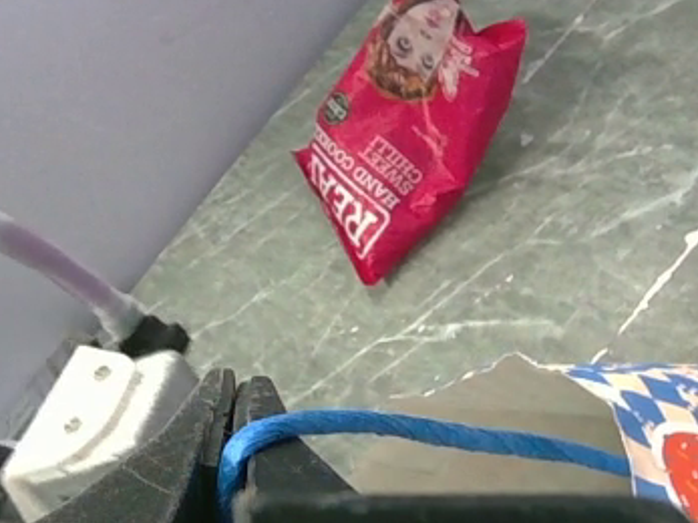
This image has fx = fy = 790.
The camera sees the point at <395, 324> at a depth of 68.4 cm.
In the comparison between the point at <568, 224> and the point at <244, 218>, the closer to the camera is the point at <568, 224>.
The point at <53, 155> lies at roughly 83.1 cm from the camera.
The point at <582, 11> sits 74.1 cm from the camera.
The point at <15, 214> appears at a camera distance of 83.3 cm.
